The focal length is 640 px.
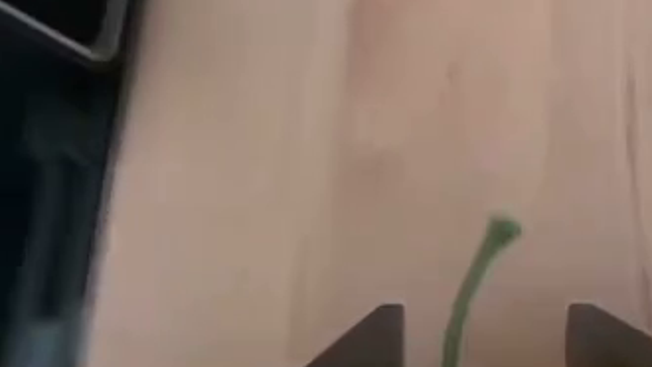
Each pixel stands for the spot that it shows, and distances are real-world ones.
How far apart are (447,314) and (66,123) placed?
0.348 feet

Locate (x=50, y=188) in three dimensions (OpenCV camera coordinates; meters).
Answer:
(-0.066, 0.002, 0.170)

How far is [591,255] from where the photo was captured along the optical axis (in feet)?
0.388

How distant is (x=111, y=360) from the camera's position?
0.152 metres

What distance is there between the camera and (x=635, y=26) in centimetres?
12.6

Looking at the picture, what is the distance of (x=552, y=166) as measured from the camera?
4.94 inches

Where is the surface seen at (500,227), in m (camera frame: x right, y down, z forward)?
(0.036, 0.009, 0.126)

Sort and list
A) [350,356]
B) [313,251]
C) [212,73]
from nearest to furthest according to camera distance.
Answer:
[350,356] < [313,251] < [212,73]

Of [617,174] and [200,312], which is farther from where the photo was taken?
[200,312]

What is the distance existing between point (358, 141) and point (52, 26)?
67 millimetres

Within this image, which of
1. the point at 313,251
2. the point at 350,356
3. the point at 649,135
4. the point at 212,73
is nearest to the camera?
the point at 350,356

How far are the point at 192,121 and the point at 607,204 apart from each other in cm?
9.7

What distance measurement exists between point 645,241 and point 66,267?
0.131m

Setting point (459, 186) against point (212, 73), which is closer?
point (459, 186)

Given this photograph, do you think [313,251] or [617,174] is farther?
[313,251]

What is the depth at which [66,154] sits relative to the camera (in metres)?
0.170

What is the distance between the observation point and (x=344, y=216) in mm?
140

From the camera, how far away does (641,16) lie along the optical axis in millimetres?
126

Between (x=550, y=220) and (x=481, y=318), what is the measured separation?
0.024 meters

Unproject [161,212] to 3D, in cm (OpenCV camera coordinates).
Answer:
(-3.7, 0.7, 15.7)

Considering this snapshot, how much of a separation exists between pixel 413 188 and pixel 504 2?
0.150 feet

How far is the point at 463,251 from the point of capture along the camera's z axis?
0.420ft

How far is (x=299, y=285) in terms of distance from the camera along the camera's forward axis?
14.0 centimetres
